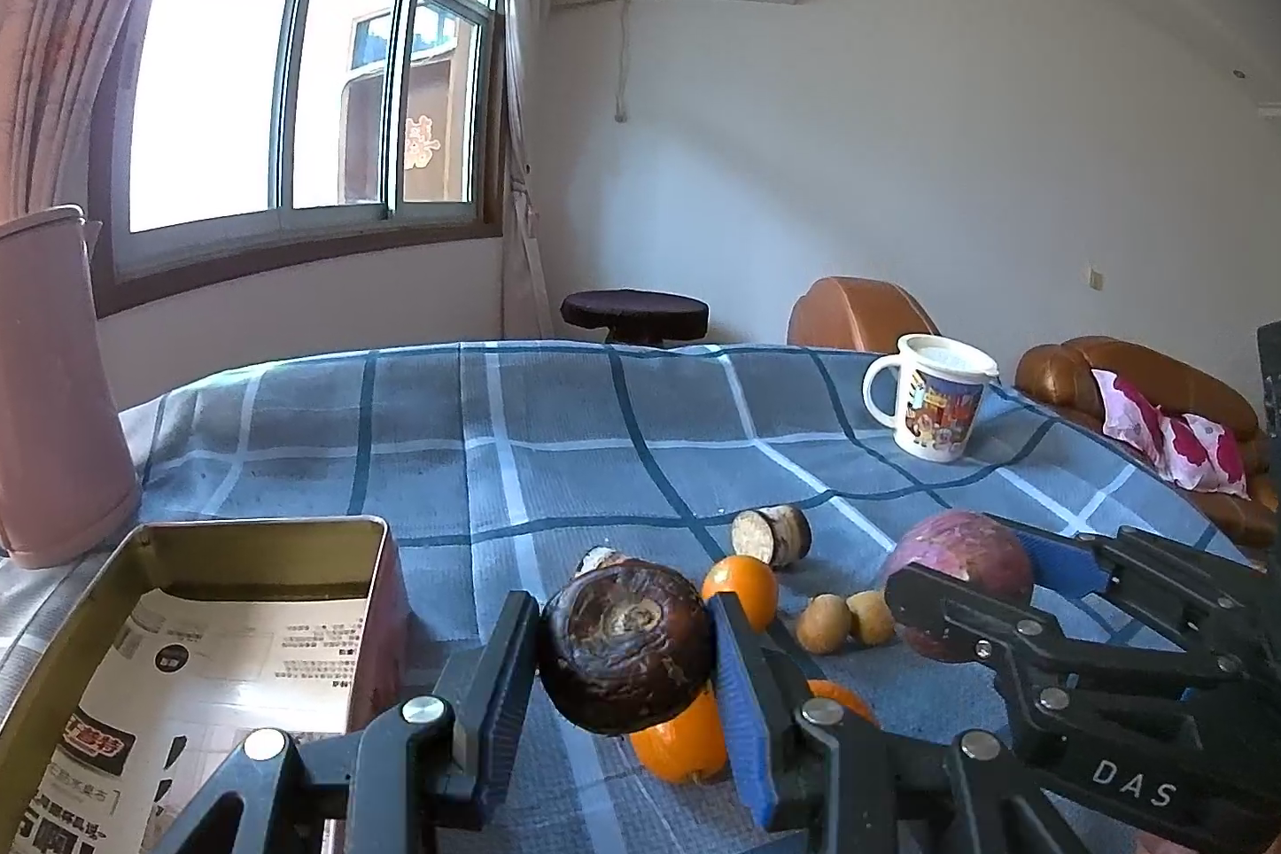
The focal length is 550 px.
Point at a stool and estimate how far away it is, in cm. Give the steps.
Position in the image: (633, 316)
Edges: (560, 311), (707, 323)
Size in pixels = √((707 − 560)² + (323 − 311)²) = 147 px
True size ≈ 59.7 cm
Depth = focal length × true size / size in pixels = 550 × 59.7 / 147 = 223.4 cm
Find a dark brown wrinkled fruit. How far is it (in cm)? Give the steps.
Position in the image: (628, 636)
Edges: (540, 674), (710, 621)
Size in pixels = √((710 − 540)² + (674 − 621)²) = 178 px
True size ≈ 3.7 cm
Depth = focal length × true size / size in pixels = 550 × 3.7 / 178 = 11.4 cm
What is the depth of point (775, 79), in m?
1.98
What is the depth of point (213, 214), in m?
0.98
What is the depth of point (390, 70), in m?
1.40
